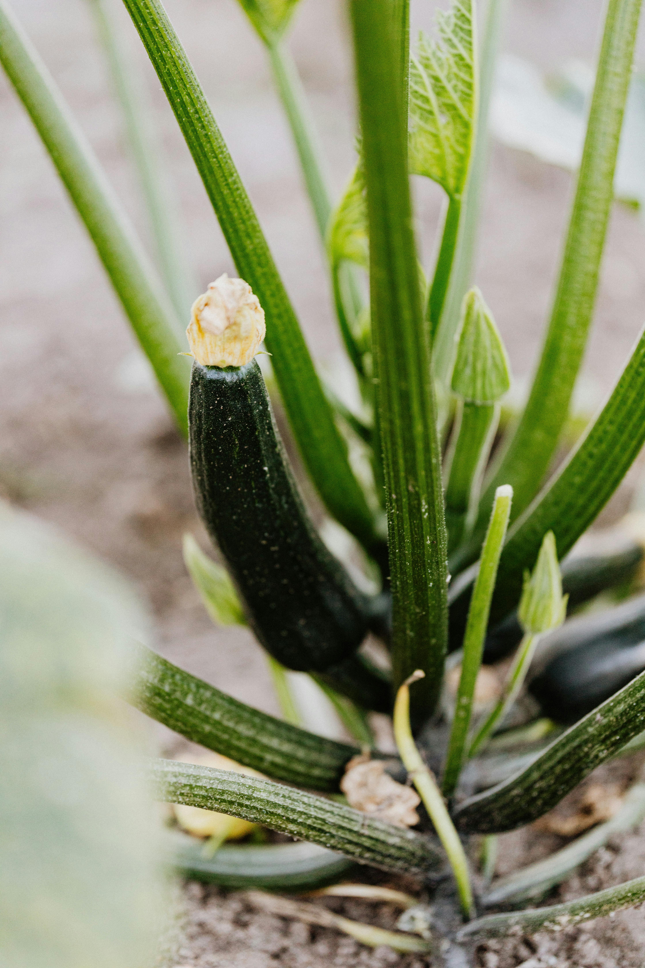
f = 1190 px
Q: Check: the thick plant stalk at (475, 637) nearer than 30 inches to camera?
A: Yep
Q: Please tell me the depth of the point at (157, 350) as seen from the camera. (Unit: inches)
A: Roughly 22.7 inches
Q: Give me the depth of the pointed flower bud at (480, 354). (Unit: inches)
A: Roughly 20.0 inches
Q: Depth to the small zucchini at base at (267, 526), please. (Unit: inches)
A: Roughly 19.7 inches
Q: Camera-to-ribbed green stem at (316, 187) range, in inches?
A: Roughly 25.4 inches
